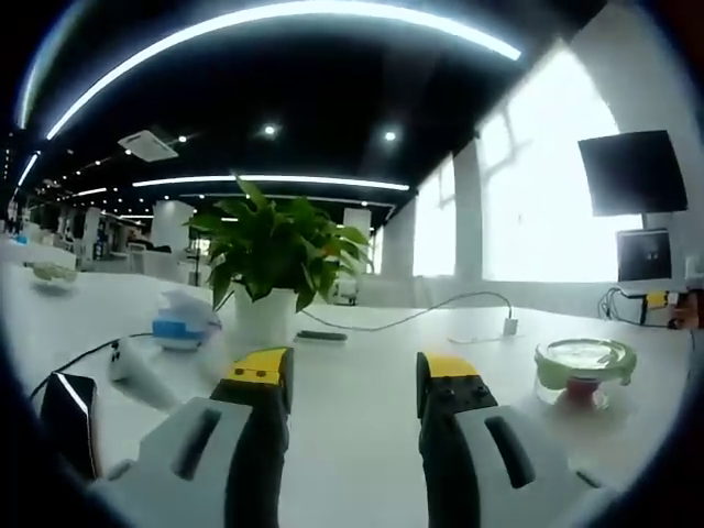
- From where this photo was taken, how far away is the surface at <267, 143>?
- Roughly 301.5 centimetres.
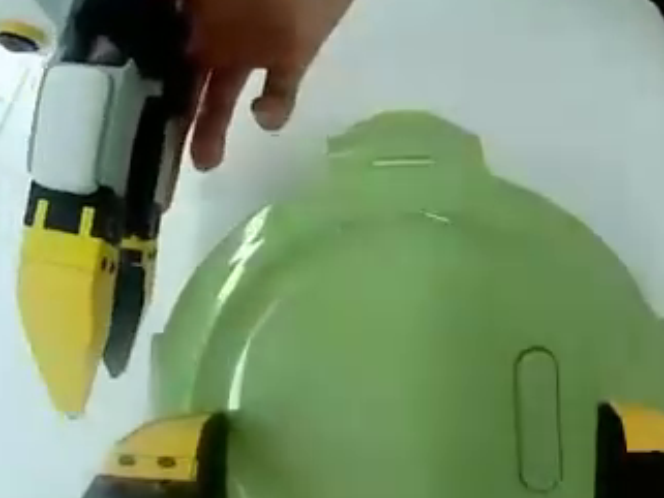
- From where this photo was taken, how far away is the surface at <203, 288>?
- Roughly 13.1 centimetres.
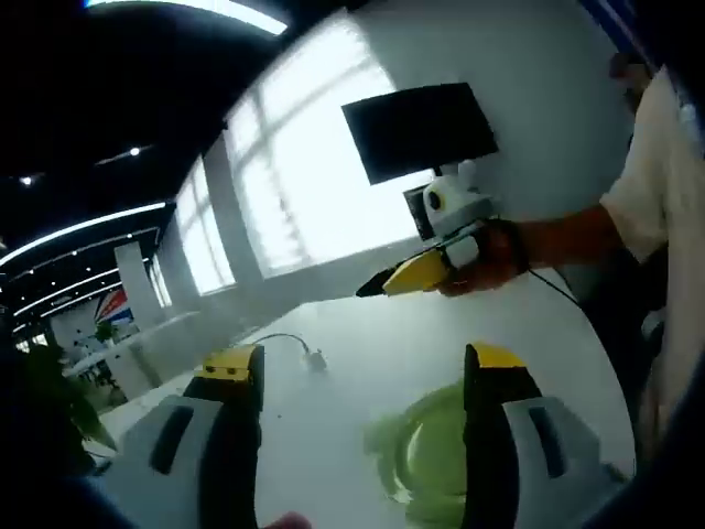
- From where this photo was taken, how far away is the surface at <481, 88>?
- Roughly 85.2 centimetres.
